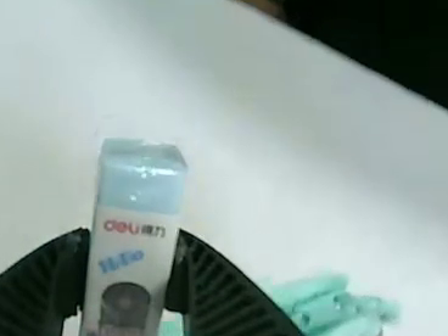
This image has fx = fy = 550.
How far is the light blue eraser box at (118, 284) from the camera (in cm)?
12.2
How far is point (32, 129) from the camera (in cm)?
46.4
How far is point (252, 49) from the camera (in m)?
0.51
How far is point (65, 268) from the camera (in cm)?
11.6
